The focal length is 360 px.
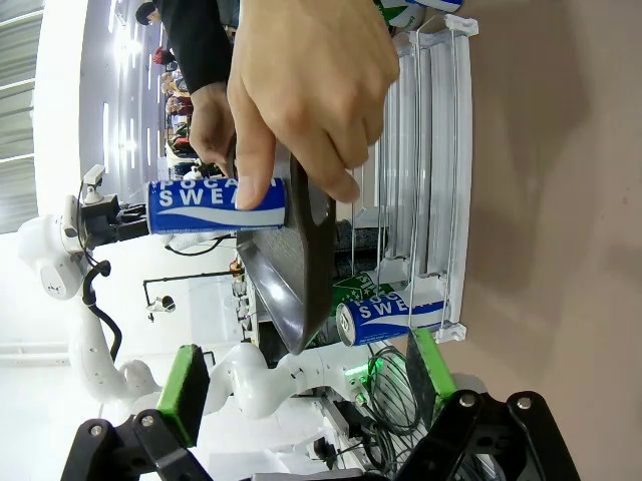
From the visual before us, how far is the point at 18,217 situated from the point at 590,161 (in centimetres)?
475.4

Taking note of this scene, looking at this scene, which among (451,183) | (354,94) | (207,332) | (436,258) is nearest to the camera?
(354,94)

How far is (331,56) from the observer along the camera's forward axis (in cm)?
19.5

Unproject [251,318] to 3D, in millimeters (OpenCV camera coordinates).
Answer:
(-527, 509, 2670)

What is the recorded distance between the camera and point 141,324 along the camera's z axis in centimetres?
378.7

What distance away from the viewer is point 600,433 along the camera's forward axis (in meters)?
0.228

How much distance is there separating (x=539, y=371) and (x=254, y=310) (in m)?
2.446

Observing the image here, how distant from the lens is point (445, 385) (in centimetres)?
11.5

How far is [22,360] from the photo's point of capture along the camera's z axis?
11.113 feet

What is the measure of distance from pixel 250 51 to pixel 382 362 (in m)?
0.869

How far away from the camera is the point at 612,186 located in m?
0.221

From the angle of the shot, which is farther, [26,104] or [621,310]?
[26,104]

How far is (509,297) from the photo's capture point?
1.139 feet

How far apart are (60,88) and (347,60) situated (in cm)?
434.7

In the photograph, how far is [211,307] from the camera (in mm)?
2903

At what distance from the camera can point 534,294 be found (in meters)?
0.315

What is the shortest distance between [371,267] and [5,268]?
184.31 inches

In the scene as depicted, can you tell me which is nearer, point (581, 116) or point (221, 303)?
point (581, 116)

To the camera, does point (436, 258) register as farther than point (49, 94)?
No

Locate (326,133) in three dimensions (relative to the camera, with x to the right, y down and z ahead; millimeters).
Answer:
(3, -72, 219)

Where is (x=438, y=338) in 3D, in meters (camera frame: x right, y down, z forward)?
(0.141, 0.106, 0.418)

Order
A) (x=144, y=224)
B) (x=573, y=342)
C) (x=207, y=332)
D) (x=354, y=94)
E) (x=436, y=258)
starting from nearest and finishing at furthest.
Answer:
1. (x=354, y=94)
2. (x=573, y=342)
3. (x=436, y=258)
4. (x=144, y=224)
5. (x=207, y=332)

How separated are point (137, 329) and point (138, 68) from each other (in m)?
4.323
